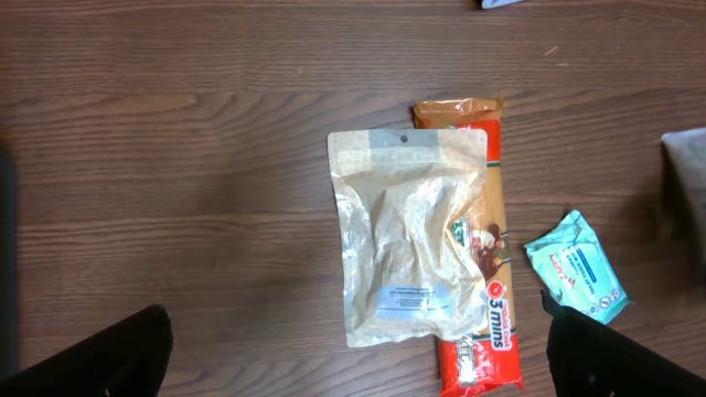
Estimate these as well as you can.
what length is the packet @ (567, 255)
Give it in inches.
About 4.7 inches.

More than 1.8 inches wide: is that true of the packet @ (567, 255)?
Yep.

